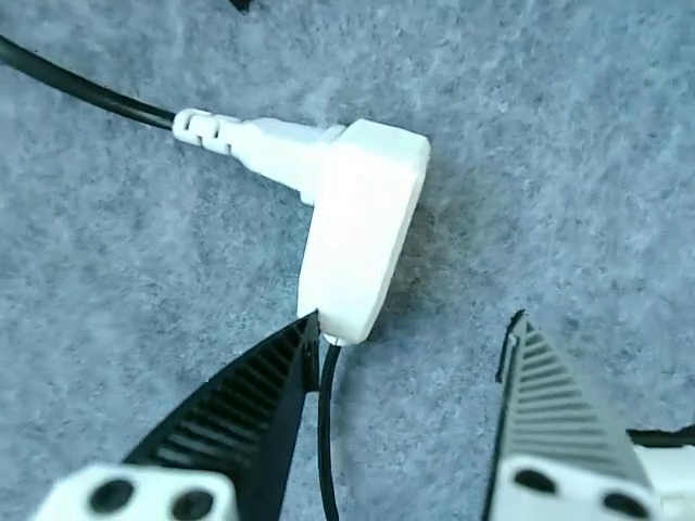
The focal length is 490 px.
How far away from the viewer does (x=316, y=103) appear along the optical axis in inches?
4.83

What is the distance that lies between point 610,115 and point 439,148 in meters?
0.041

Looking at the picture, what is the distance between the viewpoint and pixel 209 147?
0.125 meters

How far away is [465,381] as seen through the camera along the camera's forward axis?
0.152m

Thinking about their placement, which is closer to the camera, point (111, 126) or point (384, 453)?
point (111, 126)

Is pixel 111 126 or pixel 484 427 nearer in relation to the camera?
pixel 111 126

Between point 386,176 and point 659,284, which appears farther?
point 659,284

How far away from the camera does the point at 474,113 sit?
0.121 meters

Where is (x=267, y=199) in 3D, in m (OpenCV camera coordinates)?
(-0.022, -0.017, 0.134)

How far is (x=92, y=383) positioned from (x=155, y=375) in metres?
0.023

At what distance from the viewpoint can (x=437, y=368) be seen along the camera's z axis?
151mm

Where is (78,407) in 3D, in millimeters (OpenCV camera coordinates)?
(-91, 50, 168)

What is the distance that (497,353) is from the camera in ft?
0.481

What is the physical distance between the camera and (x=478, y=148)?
0.124 metres

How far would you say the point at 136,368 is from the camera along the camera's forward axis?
15.9 cm

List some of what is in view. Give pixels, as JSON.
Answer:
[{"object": "black cord", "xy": [88, 91]}]

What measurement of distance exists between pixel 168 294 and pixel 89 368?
42 mm

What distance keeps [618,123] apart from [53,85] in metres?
0.141
